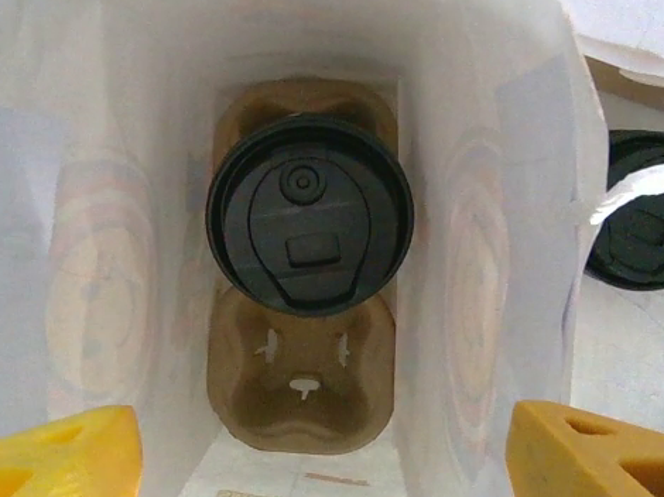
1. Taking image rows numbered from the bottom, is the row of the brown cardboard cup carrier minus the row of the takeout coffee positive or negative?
Negative.
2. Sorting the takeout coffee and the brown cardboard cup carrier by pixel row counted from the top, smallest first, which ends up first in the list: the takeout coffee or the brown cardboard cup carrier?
The takeout coffee.
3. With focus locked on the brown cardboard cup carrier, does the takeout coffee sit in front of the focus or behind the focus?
In front of the focus.
